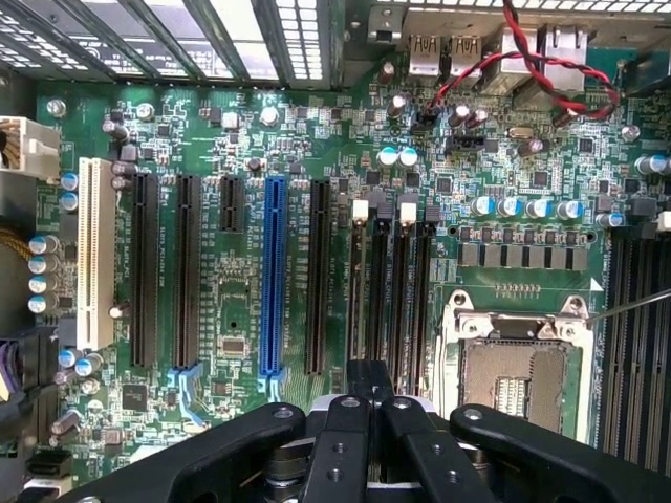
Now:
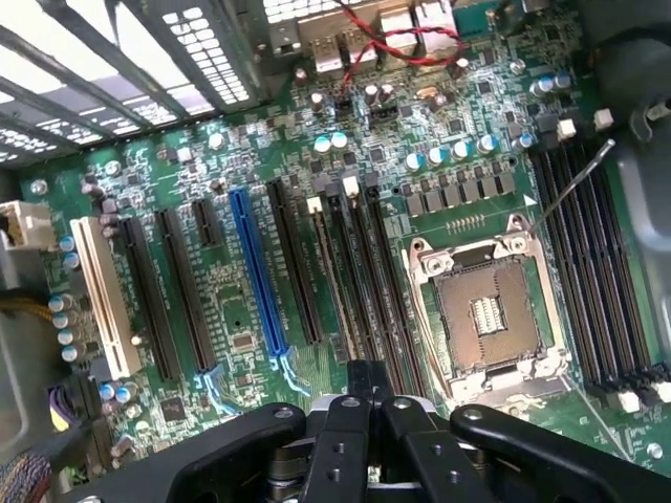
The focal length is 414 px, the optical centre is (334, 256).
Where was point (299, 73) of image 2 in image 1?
[387, 68]
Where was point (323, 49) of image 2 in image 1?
[423, 49]
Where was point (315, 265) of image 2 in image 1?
[338, 287]
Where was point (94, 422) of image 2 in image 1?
[43, 390]
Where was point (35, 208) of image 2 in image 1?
[44, 130]
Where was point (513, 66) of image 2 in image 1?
[625, 131]
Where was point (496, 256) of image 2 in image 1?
[541, 336]
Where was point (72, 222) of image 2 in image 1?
[82, 160]
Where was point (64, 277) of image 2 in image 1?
[56, 216]
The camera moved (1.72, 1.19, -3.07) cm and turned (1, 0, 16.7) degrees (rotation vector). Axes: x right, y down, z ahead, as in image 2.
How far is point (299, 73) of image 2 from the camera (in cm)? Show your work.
In image 1: (387, 68)
Lens distortion: small
Without the rotation = (387, 68) rotated by (-1, 0, -16.7) degrees = (332, 69)
Disparity in x = 332 - 299 = 33 px
Pixels from centre = 332 - 334 = -2 px
Depth = (focal length * move right - pixels from centre * move ahead) / disparity = (414 * 1.72 - (-2) * (-3.07)) / 33 = (712.08 - 6.14) / 33 = 705.94 / 33 = 21.4 cm
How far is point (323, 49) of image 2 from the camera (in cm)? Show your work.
In image 1: (423, 49)
Lens distortion: small
Without the rotation = (423, 49) rotated by (-1, 0, -16.7) degrees = (361, 41)
Disparity in x = 361 - 323 = 38 px
Pixels from centre = 361 - 334 = 27 px
Depth = (focal length * move right - pixels from centre * move ahead) / disparity = (414 * 1.72 - 27 * (-3.07)) / 38 = (712.08 - (-82.89)) / 38 = 794.97 / 38 = 20.9 cm
